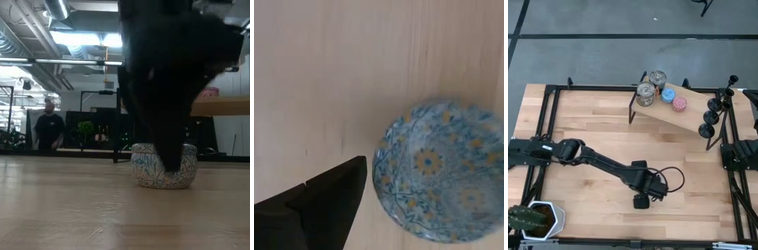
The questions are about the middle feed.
Input: The patterned bowl seen at [450, 172] is how far from the camera? Roughly is fine.
Output: approx. 3 in
Input: The spot at pixel [482, 219] is how far from the camera? Roughly is fine.
Output: approx. 3 in
Input: Tell me how far it is between the patterned bowl seen at [450, 172] and the spot at pixel [412, 102]. Roughly is fine.
Output: approx. 2 in
